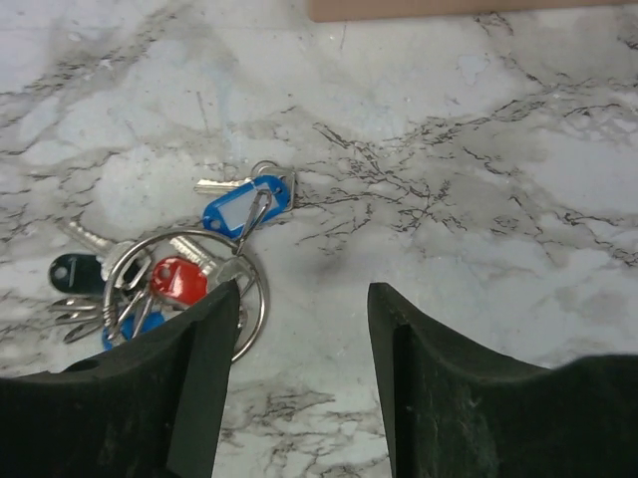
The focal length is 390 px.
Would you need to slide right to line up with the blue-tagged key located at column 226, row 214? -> No
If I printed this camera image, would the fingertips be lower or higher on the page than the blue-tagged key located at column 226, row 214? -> Lower
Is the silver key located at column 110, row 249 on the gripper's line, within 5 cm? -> No
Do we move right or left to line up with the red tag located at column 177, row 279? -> Left
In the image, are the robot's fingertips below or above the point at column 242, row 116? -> Below
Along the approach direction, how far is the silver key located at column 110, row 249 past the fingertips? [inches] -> Around 2.0 in
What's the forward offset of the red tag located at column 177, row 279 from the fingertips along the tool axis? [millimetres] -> Around 39 mm
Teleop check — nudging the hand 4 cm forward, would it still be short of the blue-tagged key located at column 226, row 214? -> Yes
